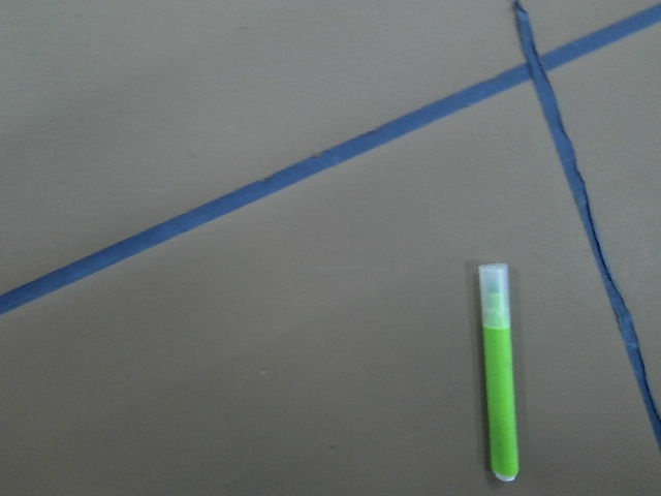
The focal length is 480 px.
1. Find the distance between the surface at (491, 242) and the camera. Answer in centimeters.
Approximately 28.5 centimeters.
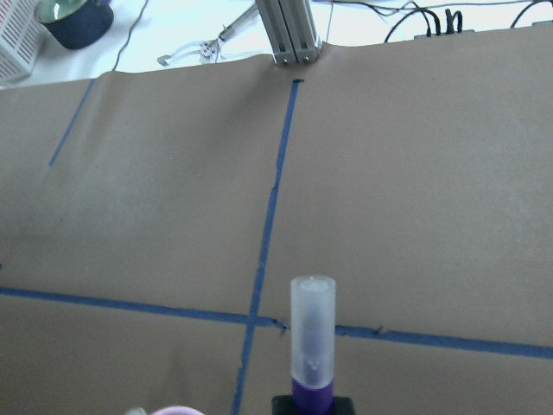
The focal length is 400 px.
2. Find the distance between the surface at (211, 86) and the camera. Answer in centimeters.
Approximately 62.6 centimeters.
